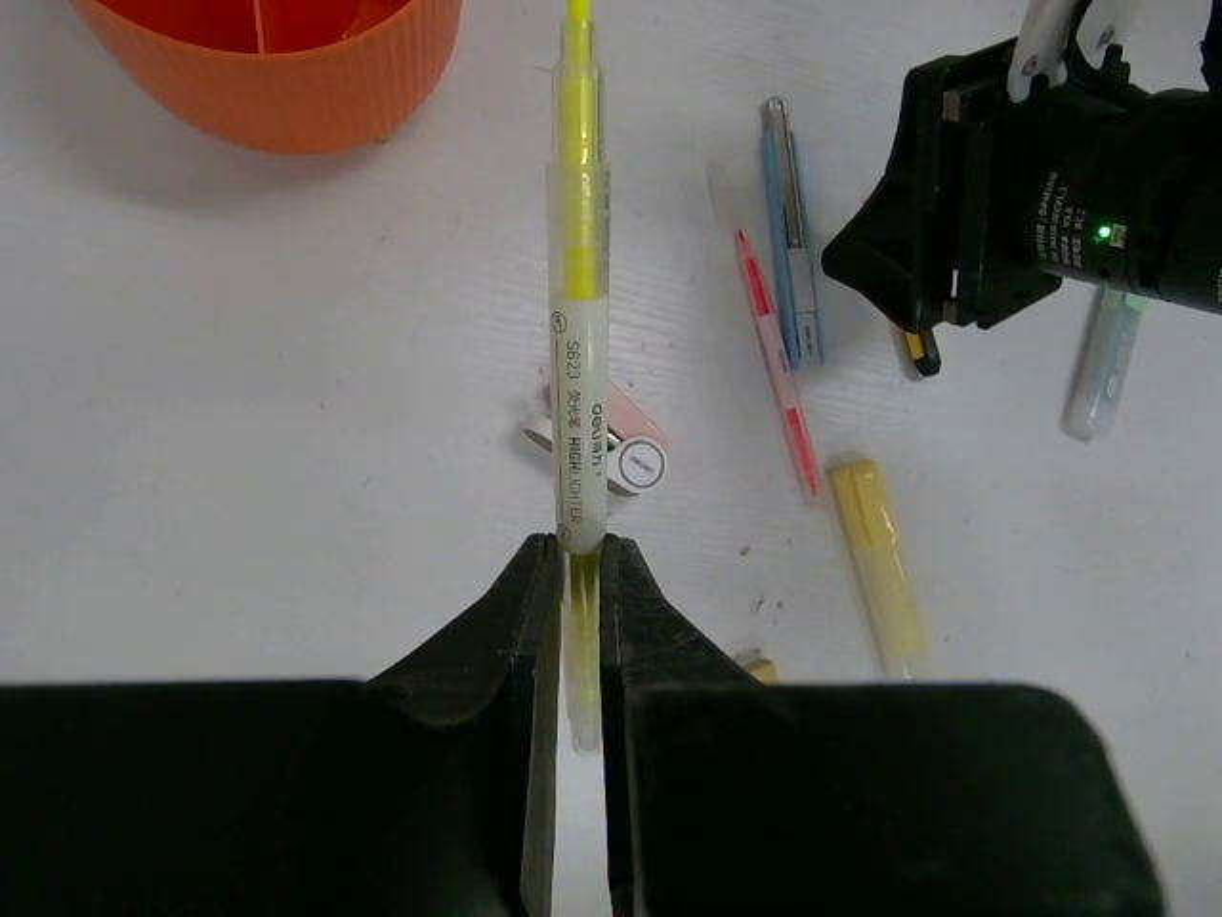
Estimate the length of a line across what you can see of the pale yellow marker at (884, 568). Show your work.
Real size ≈ 2.4 cm
Opposite edges: (855, 576), (901, 564)
Size in pixels = √((901 - 855)² + (576 - 564)²) = 48 px
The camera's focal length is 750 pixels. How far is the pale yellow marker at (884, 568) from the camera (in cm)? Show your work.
Distance = focal length · real size / size in pixels = 750 · 2.4 / 48 = 37.5 cm
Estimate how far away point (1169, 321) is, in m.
0.438
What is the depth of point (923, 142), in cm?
26.4
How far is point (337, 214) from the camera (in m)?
0.333
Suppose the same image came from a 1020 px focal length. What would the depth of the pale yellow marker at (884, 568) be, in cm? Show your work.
Distance = focal length · real size / size in pixels = 1020 · 2.4 / 48 = 51.0 cm
